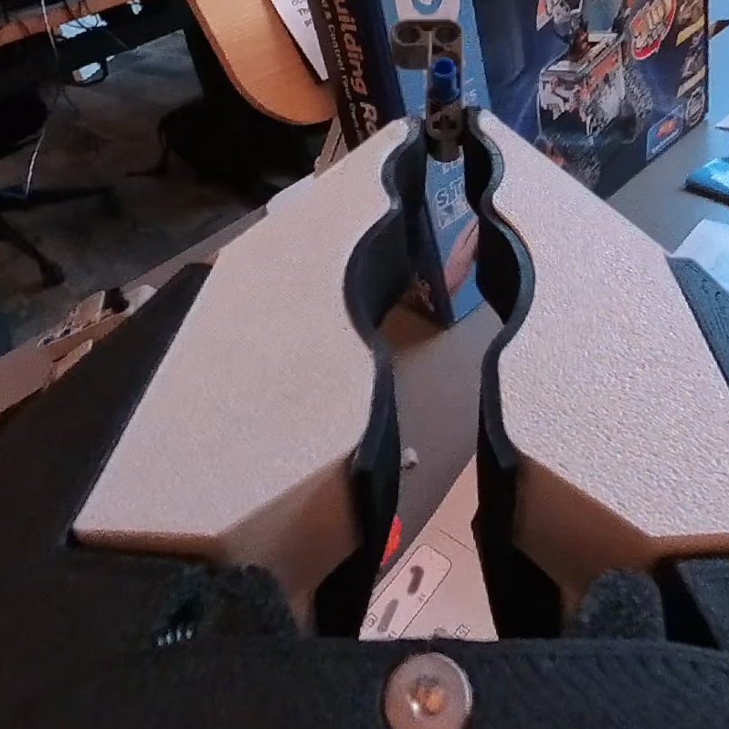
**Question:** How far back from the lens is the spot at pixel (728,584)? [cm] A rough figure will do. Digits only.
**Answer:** 6

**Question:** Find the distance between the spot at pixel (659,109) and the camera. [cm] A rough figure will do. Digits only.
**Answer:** 50

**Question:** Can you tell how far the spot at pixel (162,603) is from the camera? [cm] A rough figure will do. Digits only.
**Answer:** 7

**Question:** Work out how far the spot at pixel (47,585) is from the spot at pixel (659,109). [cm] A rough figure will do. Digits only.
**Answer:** 54

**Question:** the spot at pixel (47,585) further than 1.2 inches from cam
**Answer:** Yep

